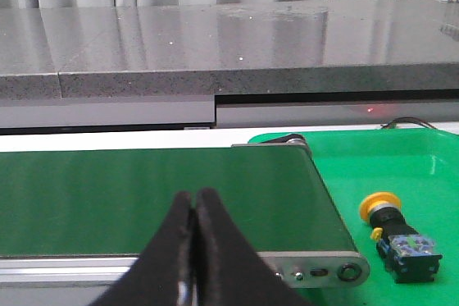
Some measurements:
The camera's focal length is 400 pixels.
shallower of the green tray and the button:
The button.
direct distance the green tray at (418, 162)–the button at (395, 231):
7.6 inches.
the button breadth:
1.4 inches.
